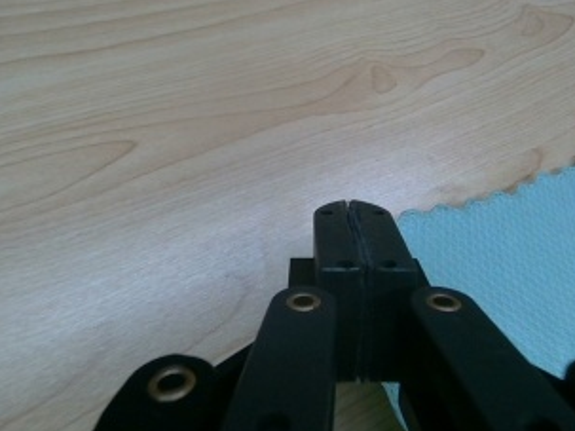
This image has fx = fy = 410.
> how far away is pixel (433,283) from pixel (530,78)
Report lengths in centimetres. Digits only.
12.2
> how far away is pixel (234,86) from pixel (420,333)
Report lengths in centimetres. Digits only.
13.1
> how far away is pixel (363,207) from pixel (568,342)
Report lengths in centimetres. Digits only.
9.0
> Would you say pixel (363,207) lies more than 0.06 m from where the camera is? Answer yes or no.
yes
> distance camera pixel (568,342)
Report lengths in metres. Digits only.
0.134
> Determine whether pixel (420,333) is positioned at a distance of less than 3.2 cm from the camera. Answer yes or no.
no
